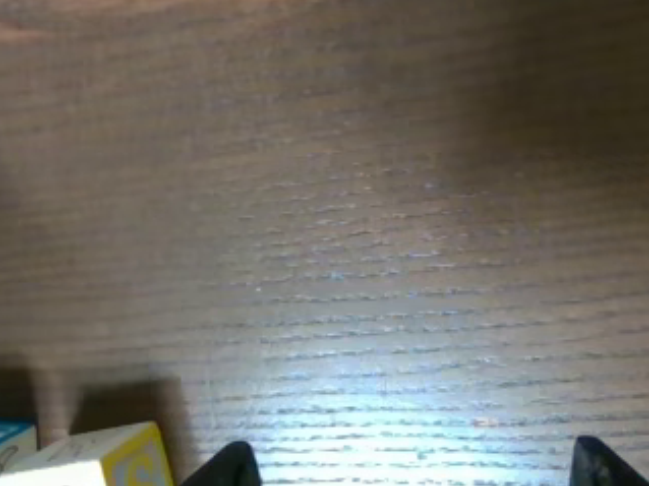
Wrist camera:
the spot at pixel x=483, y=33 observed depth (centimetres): 17
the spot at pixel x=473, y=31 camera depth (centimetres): 17
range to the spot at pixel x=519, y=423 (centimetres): 17
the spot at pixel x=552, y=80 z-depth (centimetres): 17
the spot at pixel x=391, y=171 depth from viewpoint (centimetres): 18
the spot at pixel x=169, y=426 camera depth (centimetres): 20
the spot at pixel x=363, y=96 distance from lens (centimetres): 18
